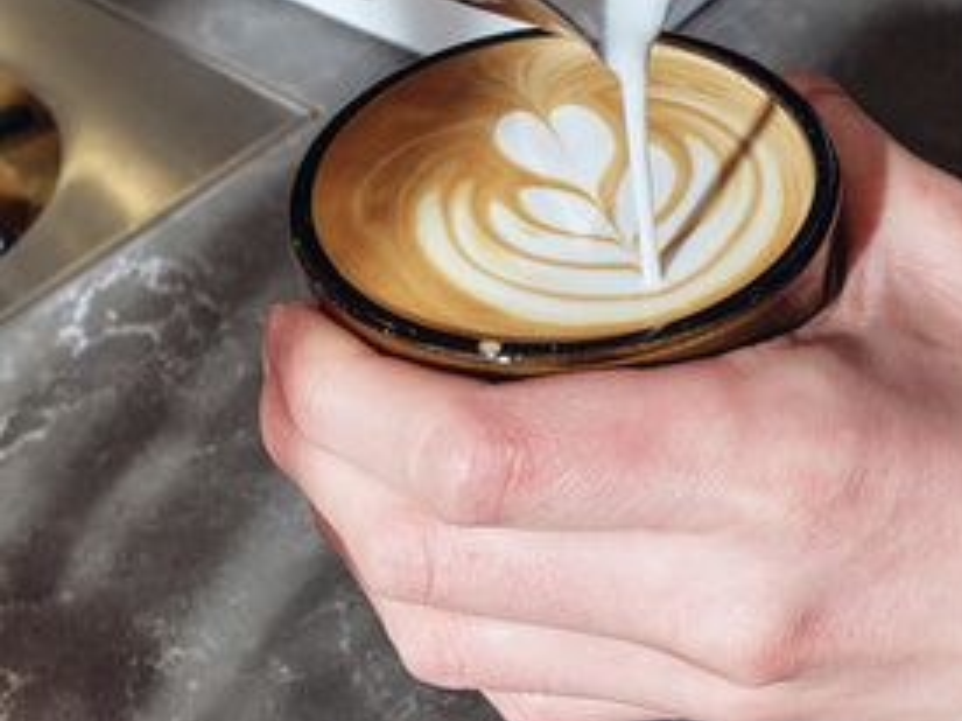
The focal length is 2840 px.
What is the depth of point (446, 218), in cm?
48.7
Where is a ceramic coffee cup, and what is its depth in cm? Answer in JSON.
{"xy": [550, 208], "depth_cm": 49.7}
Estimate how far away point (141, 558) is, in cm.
50.6
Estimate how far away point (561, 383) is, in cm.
43.1
